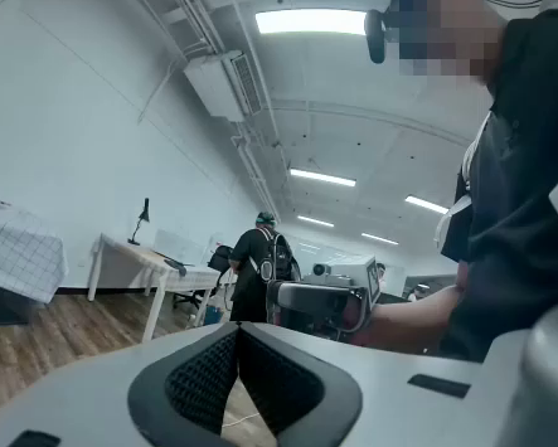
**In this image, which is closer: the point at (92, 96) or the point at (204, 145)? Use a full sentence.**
Of the two, the point at (92, 96) and the point at (204, 145), the one nearest the camera is the point at (92, 96).

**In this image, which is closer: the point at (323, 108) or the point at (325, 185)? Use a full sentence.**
Of the two, the point at (323, 108) and the point at (325, 185), the one nearest the camera is the point at (323, 108).

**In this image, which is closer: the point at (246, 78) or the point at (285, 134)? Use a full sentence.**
Of the two, the point at (246, 78) and the point at (285, 134), the one nearest the camera is the point at (246, 78).

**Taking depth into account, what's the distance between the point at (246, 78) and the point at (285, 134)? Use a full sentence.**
A string stretched from the point at (246, 78) to the point at (285, 134) would measure 2.05 meters.

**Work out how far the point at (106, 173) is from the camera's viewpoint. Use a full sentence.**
Measured from the camera, the point at (106, 173) is 1.40 meters away.

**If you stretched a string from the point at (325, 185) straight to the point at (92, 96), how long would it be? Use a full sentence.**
The straight-line distance between the point at (325, 185) and the point at (92, 96) is 5.62 meters.

